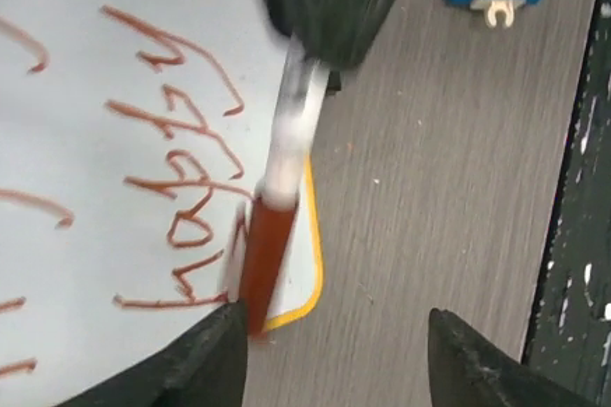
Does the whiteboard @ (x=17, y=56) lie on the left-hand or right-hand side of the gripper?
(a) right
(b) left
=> b
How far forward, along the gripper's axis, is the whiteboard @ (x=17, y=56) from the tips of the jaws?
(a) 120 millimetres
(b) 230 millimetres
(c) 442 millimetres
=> a
